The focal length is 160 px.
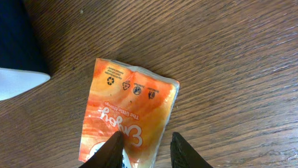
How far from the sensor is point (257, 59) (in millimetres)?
90

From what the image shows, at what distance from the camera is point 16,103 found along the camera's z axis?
166 millimetres

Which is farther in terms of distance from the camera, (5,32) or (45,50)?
(45,50)

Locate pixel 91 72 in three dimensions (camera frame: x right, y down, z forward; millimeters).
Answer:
(-47, -9, 128)

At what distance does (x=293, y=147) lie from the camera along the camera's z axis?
0.091 metres

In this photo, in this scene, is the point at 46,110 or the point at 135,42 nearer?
the point at 135,42

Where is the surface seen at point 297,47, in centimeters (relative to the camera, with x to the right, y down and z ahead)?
(8.0, -1.9, 8.4)

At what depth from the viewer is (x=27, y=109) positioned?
16.1 cm

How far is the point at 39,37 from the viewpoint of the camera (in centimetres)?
14.0

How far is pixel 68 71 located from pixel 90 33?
0.040 m

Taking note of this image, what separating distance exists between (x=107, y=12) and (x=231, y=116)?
0.113 meters

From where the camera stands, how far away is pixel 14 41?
0.358ft

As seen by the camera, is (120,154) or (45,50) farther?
(45,50)

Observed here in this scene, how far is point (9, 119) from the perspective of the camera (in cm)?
17.4

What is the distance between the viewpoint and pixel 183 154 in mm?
66

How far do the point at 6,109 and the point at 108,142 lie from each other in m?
0.173

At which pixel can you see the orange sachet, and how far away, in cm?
(130,109), 9.7 cm

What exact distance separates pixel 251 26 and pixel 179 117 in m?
0.071
